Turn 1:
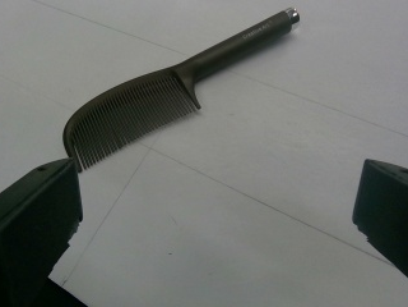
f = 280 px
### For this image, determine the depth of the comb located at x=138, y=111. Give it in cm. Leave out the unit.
21.7

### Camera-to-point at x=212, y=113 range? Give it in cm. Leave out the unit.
22.1

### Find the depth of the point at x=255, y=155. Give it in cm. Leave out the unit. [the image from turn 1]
20.5

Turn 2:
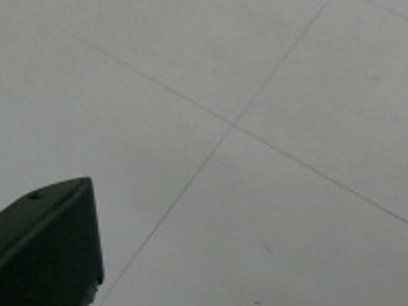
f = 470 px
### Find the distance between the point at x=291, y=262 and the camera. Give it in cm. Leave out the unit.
17.8

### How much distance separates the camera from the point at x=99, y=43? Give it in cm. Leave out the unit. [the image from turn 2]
24.3

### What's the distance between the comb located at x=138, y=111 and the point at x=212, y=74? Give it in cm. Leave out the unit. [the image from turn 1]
7.0

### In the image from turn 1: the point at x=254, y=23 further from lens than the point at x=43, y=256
yes

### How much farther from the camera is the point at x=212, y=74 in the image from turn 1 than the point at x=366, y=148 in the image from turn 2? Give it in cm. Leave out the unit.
4.4

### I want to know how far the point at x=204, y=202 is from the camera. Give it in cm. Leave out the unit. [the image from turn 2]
19.7

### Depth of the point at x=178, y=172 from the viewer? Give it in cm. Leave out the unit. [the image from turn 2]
20.5

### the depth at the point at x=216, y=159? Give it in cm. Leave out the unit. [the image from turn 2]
20.4

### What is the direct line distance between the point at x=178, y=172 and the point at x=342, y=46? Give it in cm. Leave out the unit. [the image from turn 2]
9.8

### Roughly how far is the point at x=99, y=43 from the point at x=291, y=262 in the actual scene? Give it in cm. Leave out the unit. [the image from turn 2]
14.4

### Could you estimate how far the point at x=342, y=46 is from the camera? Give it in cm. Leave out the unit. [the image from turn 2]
21.6

